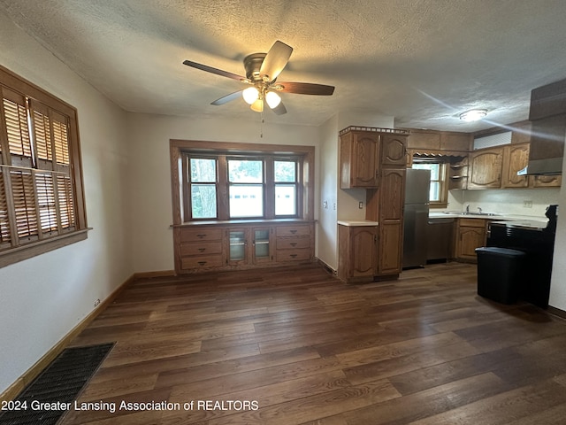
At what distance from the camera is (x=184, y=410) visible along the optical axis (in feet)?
4.60

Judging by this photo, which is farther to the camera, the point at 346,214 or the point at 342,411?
the point at 346,214

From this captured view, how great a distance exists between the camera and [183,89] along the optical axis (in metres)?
2.62

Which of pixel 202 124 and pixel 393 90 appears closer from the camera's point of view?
pixel 393 90

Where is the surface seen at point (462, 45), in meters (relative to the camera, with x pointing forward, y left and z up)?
(1.84, -1.46, 1.36)

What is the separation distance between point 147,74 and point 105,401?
2.75 meters

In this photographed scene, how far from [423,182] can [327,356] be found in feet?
10.9

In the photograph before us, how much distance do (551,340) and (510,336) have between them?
0.31 metres

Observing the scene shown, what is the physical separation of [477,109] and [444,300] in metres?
2.75

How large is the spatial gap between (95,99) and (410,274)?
16.4ft

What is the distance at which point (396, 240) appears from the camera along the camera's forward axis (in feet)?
11.3

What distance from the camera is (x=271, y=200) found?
4.25 meters

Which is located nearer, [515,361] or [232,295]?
[515,361]

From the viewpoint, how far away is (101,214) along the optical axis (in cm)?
268

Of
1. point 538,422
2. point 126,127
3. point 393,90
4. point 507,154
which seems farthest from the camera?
point 507,154

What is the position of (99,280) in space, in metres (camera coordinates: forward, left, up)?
(2.57, 2.09, -0.77)

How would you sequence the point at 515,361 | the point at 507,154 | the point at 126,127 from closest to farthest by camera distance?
the point at 515,361
the point at 126,127
the point at 507,154

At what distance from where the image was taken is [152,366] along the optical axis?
1.75m

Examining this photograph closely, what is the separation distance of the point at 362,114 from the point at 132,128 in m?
3.49

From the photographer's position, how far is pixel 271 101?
2.15 meters

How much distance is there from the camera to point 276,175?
4273 mm

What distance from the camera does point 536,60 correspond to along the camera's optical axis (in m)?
2.07

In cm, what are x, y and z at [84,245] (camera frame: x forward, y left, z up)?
(232, 203, -34)
